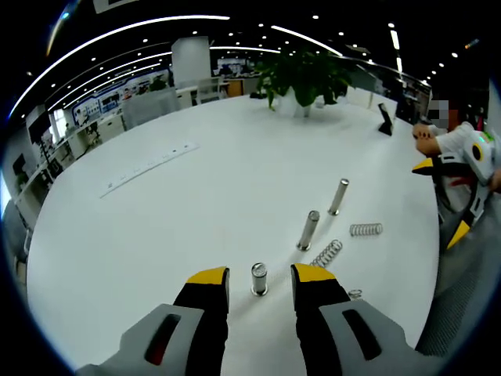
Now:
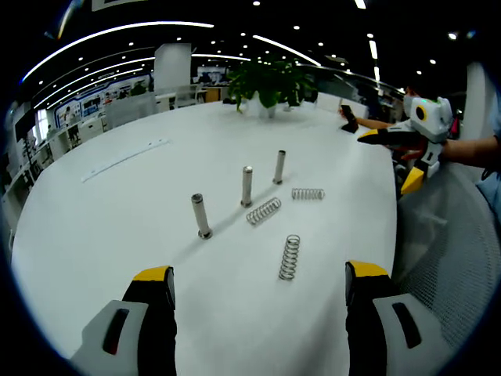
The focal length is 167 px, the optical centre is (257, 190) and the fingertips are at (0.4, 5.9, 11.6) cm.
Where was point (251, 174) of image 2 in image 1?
[316, 222]
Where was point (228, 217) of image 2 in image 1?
[283, 266]
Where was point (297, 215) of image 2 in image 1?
[357, 259]
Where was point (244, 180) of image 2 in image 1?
[307, 226]
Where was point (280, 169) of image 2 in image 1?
[339, 200]
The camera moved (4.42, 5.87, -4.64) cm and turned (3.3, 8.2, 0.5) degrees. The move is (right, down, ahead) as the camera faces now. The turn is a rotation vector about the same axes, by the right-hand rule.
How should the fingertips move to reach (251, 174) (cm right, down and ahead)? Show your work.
Same point in image 1: (316, 222)
Lens distortion: small
Corrected for the turn = (316, 222) rotated by (-3.3, -8.2, -0.5) degrees = (291, 230)
Disparity in y = 230 - 174 = 56 px
Pixels from centre = 230 - 190 = 40 px
Depth = (focal length * move down - pixels from centre * move ahead) / disparity = (167 * 5.87 - 40 * (-4.64)) / 56 = (980.29 - (-185.6)) / 56 = 1165.89 / 56 = 20.8 cm
Right of the camera = (x - centre x) * depth / focal length = (251 - 257) * 20.8 / 167 = -0.7 cm
Down from the camera = (y - centre y) * depth / focal length = (174 - 190) * 20.8 / 167 = -2.0 cm
Offset = (right, down, depth) - fingertips = (-0.7, -2.0, 20.8) - (0.4, 5.9, 11.6) = (-1.1, -7.9, 9.2) cm
Between the fingers? no
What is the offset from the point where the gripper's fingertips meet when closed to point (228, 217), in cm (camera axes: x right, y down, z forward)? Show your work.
Same point in image 1: (283, 266)
Lens distortion: too large to triangulate
Estimated depth ~ 21.6 cm
Right of the camera = (x - centre x) * depth / focal length = (228 - 257) * 21.6 / 167 = -3.8 cm
Down from the camera = (y - centre y) * depth / focal length = (217 - 190) * 21.6 / 167 = 3.5 cm
Offset = (right, down, depth) - fingertips = (-3.8, 3.5, 21.6) - (0.4, 5.9, 11.6) = (-4.2, -2.4, 10.0) cm
Between the fingers? no
